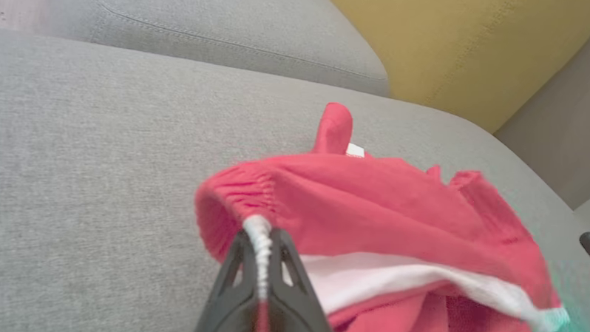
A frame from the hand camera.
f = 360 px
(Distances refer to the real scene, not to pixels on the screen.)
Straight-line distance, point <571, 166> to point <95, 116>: 91.0 centimetres.
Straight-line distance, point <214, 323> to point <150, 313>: 9.4 centimetres.
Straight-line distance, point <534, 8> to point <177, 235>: 71.7 centimetres.
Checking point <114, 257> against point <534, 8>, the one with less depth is point <114, 257>.
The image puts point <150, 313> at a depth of 14.4 centimetres.
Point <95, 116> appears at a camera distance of 21.9 centimetres.
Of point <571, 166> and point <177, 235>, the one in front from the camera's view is point <177, 235>.
